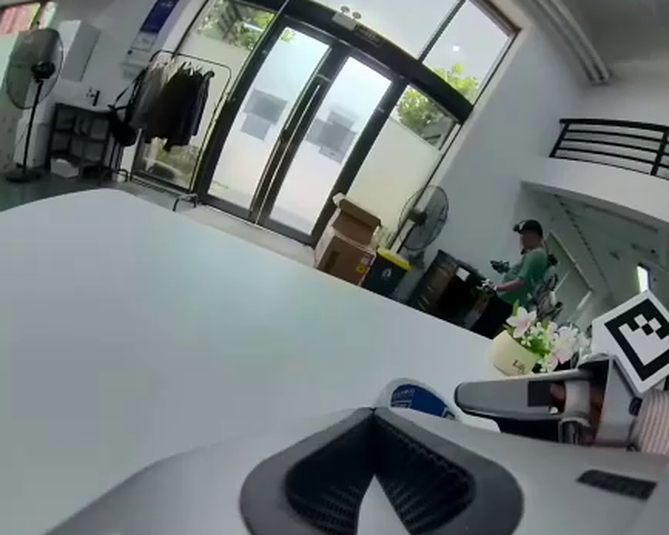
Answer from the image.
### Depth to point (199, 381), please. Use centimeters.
It's roughly 17.4 cm from the lens.

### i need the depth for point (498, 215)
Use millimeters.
The depth is 2796 mm.

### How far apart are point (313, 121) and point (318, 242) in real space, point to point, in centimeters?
~143.2 cm

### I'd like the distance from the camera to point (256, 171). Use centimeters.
I'd say 270.9 cm.

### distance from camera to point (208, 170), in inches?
Roughly 103.0 in.

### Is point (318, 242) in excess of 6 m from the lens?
nope

